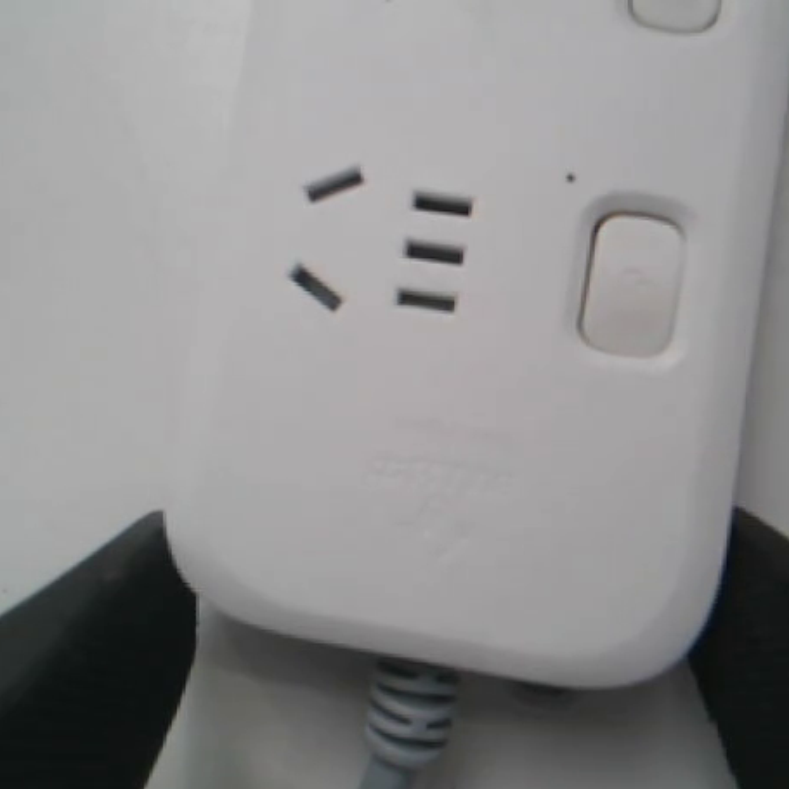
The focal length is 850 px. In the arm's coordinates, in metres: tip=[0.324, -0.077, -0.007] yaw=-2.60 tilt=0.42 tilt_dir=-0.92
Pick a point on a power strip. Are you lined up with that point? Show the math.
Power strip: at (458, 436)
Where the gripper would land: (449, 605)
Gap right in the image ~ 0.001 m
Gap up in the image ~ 0.024 m
Image right, in the arm's axes = (cos(yaw), sin(yaw)) = (cos(-2.60), sin(-2.60)) = (-0.857, -0.516)
Image up, in the arm's axes = (-sin(yaw), cos(yaw)) = (0.516, -0.857)
Move = gap right * image right + gap up * image up = 0.001 * (-0.857, -0.516) + 0.024 * (0.516, -0.857) = (0.012, -0.021) m
Target = tip + move = (0.324, -0.077) + (0.012, -0.021) = (0.336, -0.098) m
Distance to move = sqrt(0.012**2 + (-0.021)**2) = 0.024 m
Lined up (within 0.02 m)? 0.024 >= 0.02, so no
